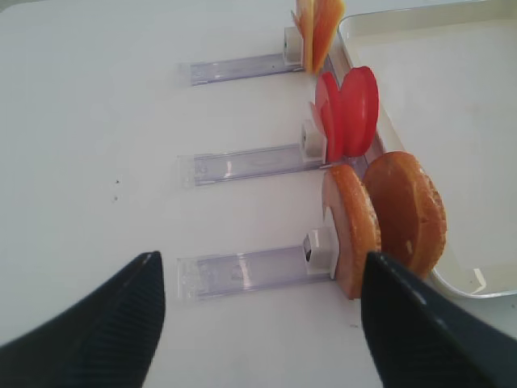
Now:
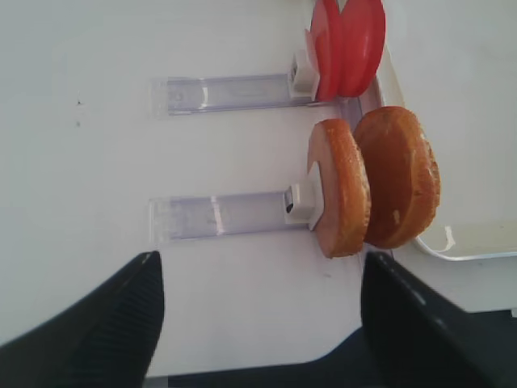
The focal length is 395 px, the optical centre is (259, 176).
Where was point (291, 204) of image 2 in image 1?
[309, 251]
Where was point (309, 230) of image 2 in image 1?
[331, 280]
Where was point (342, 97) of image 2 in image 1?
[350, 157]
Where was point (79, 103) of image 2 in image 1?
[117, 182]
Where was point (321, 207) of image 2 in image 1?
[337, 248]
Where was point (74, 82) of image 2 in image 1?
[114, 165]
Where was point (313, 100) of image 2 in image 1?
[324, 163]
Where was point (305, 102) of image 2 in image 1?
[317, 165]
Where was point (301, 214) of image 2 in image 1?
[321, 261]
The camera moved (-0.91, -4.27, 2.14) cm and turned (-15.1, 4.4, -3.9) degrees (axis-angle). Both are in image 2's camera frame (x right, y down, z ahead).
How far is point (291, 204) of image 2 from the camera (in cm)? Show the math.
Match in image 1: (309, 251)
Lens distortion: small
Without the rotation = (309, 251) rotated by (15.1, -4.4, 3.9) degrees = (276, 148)
Disparity in y = 148 - 204 = -56 px
Pixels from centre = 148 - 176 = -28 px
Depth = (focal length * move down - pixels from centre * move ahead) / disparity = (395 * (-4.27) - (-28) * 2.14) / (-56) = (-1686.65 - (-59.92)) / (-56) = -1626.73 / (-56) = 29.0 cm
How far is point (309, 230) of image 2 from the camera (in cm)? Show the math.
Match in image 1: (331, 280)
Lens distortion: small
Without the rotation = (331, 280) rotated by (15.1, -4.4, 3.9) degrees = (295, 177)
Disparity in y = 177 - 230 = -53 px
Pixels from centre = 177 - 176 = 1 px
Depth = (focal length * move down - pixels from centre * move ahead) / disparity = (395 * (-4.27) - 1 * 2.14) / (-53) = (-1686.65 - 2.14) / (-53) = -1688.79 / (-53) = 31.9 cm
